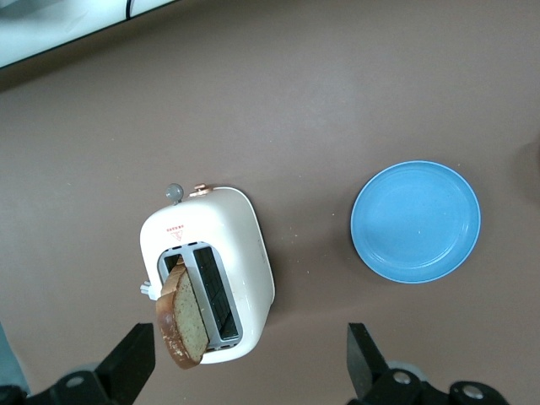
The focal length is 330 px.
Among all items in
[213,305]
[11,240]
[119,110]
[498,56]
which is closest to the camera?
[213,305]

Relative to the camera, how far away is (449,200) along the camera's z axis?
0.518 m

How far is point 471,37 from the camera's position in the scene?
1.583 ft

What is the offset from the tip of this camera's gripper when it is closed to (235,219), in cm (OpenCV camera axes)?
(-4.0, -4.4, 28.4)

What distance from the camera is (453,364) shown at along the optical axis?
0.570 meters

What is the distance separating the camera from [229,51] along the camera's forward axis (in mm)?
525

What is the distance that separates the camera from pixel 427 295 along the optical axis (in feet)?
1.824

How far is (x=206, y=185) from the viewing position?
0.567 meters

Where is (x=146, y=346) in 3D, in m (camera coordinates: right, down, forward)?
(-0.055, 0.061, 0.142)

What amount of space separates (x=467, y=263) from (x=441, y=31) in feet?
1.208

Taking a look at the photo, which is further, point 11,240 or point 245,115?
point 11,240

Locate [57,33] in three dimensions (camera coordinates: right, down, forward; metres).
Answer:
(-0.362, -0.292, 0.546)

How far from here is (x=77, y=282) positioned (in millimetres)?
631

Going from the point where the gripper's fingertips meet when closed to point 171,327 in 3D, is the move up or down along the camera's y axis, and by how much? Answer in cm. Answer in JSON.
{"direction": "down", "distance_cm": 7.1}

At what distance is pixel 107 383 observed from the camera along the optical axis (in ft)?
0.365

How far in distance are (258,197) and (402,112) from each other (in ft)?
0.880

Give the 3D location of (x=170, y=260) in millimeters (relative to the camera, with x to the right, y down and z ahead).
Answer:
(-136, 72, 433)

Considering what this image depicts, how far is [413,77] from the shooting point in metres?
0.501

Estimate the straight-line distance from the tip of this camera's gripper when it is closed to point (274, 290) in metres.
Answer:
0.419

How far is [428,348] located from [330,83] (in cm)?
48.5

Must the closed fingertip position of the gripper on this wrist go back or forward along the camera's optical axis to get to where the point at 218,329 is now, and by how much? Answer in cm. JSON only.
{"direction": "forward", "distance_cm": 27.3}

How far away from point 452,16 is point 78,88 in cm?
61.7

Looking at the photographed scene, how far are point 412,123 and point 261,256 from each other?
0.318 metres

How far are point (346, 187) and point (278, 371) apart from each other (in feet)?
1.206

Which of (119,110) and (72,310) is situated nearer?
(119,110)

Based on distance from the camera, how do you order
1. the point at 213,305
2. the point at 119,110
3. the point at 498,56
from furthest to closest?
the point at 119,110 → the point at 498,56 → the point at 213,305
